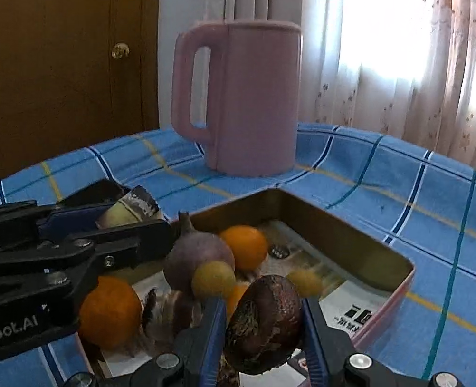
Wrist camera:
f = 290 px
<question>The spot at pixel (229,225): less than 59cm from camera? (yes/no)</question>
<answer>Yes.</answer>
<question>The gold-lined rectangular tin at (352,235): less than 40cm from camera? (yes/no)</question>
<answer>Yes.</answer>
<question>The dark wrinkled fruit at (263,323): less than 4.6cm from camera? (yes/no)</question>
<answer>No.</answer>
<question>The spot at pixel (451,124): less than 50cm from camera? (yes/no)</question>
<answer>No.</answer>
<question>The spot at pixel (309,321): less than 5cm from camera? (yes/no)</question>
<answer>No.</answer>
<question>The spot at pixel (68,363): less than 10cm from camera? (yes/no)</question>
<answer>No.</answer>
